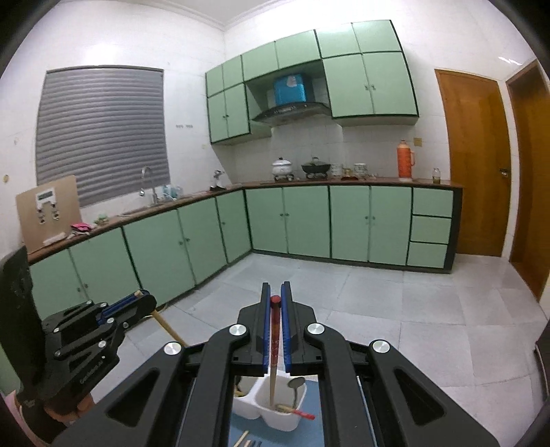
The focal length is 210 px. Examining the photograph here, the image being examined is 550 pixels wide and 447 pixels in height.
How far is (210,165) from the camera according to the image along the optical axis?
8.194 ft

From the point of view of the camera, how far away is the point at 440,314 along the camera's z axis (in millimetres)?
1027

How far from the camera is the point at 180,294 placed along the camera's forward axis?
5.282 ft

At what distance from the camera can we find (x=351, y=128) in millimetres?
1971

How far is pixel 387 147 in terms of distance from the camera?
6.041 ft

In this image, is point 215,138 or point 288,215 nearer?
point 288,215

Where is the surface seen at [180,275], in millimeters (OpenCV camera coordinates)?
(-782, 344, 1611)

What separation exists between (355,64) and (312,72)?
0.575 m

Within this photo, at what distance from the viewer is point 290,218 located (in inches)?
82.69

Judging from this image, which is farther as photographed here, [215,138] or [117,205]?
[215,138]

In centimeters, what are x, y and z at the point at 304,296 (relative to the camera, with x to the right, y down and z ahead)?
(22.2, 47.6, 154.5)

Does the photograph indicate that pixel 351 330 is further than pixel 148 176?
No

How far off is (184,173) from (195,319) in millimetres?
1598

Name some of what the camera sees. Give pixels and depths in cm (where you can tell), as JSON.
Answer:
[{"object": "red-topped chopstick", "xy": [274, 347]}, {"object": "blue mat", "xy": [309, 433]}, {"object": "red-ended chopstick", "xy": [303, 413]}, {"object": "metal spoon", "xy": [296, 383], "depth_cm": 26.3}]

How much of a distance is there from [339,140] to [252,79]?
3.899ft

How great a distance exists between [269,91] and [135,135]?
1.689 m

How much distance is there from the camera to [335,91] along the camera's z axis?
152.0 centimetres

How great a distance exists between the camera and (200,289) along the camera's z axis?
1.785 m
